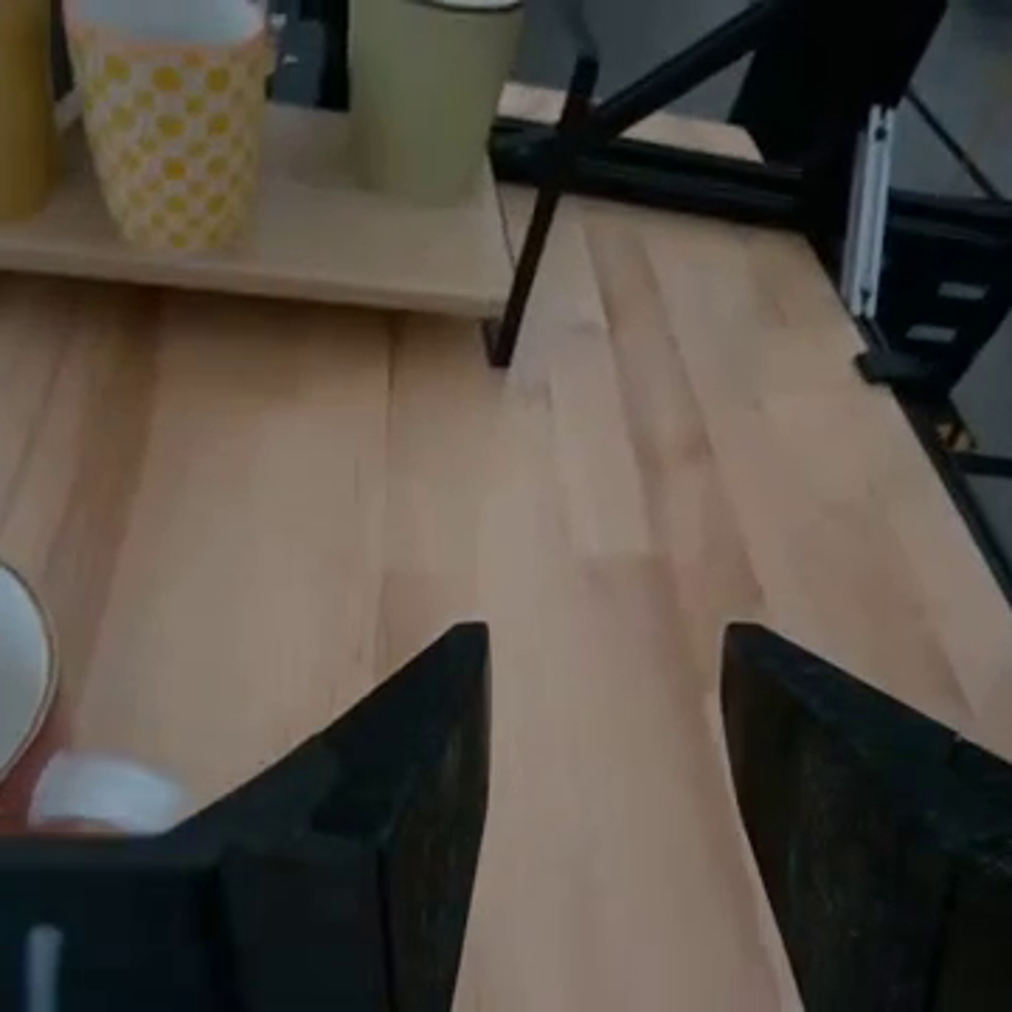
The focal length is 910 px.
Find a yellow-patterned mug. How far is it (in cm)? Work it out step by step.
Pixel: (170, 74)
Edges: (85, 126), (260, 126)
Apparent size = 260 − 85 = 175 px
Physical size ≈ 7.6 cm
Distance from the camera = focal length × physical size ÷ apparent size = 910 × 7.6 ÷ 175 = 39.5 cm
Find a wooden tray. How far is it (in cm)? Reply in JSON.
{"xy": [338, 243], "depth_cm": 49.8}
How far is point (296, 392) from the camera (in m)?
0.473
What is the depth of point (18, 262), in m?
0.439
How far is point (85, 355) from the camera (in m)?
0.457
